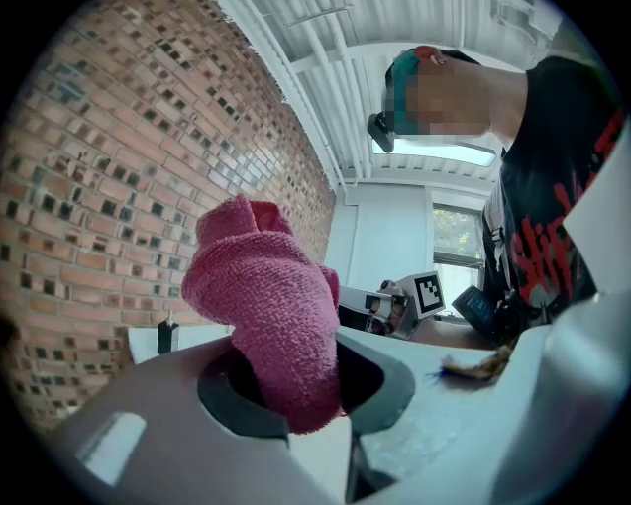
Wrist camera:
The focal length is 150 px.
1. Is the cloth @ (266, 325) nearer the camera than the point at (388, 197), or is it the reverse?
The cloth @ (266, 325) is closest.
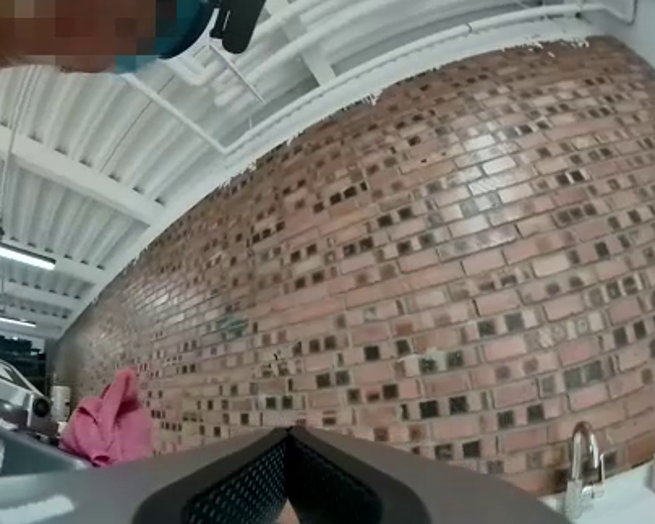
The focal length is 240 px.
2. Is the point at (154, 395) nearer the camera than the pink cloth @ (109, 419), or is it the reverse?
The pink cloth @ (109, 419) is closest.
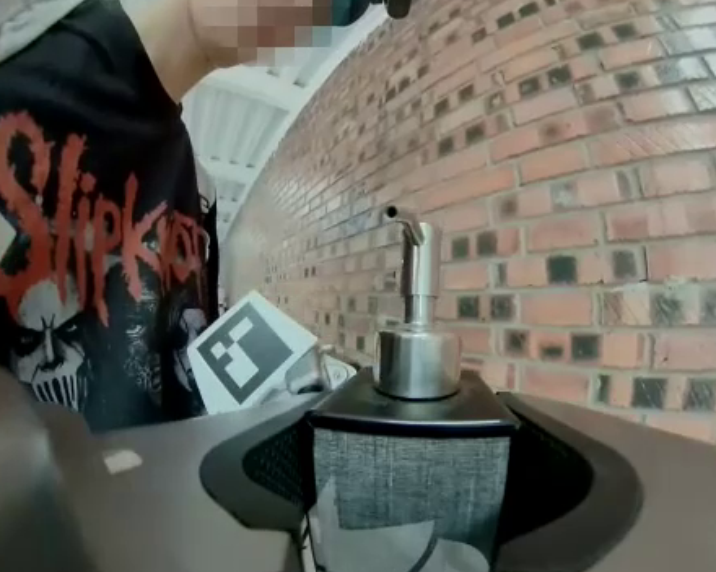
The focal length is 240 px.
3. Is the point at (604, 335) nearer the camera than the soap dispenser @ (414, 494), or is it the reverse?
The soap dispenser @ (414, 494) is closest.
